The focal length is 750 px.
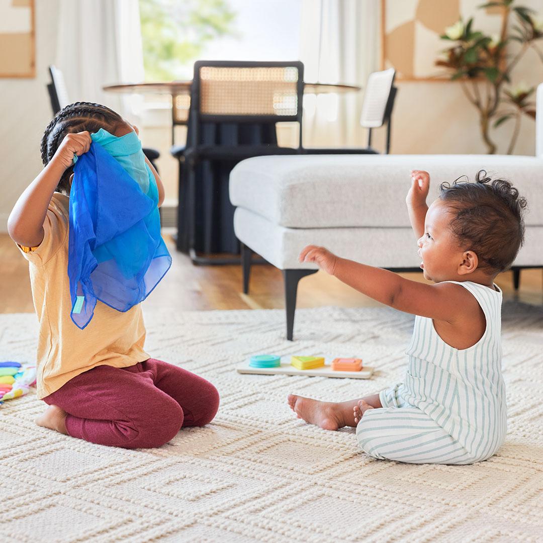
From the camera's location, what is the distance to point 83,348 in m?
1.23

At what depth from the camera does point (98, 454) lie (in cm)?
116

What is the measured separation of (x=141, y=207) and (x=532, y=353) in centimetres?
109

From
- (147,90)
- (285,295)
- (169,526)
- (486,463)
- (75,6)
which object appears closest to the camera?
(169,526)

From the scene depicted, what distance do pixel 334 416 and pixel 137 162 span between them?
1.80 ft

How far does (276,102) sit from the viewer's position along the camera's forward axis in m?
3.11

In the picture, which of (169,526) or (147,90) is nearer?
(169,526)

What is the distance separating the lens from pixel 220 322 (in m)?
2.15

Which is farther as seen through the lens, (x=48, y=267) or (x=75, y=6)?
(x=75, y=6)

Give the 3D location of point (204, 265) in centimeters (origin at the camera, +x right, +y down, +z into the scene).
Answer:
(-28, -2, 321)

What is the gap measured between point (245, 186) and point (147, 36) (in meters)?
2.82

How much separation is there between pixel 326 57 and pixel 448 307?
11.9 ft

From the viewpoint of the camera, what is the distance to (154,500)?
0.99 metres

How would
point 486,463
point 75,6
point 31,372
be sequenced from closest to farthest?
point 486,463 → point 31,372 → point 75,6

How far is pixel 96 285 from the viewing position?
3.94 ft

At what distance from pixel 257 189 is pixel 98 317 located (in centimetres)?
97

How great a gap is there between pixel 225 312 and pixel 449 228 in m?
1.22

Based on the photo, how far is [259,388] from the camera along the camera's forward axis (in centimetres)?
154

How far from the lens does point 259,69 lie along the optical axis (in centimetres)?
305

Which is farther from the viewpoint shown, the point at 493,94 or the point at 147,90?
the point at 493,94

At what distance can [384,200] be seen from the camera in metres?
1.91

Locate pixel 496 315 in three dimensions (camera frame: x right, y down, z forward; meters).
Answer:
(0.35, 0.07, 1.17)

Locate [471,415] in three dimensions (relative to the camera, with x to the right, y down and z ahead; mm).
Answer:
(302, 218, 1138)
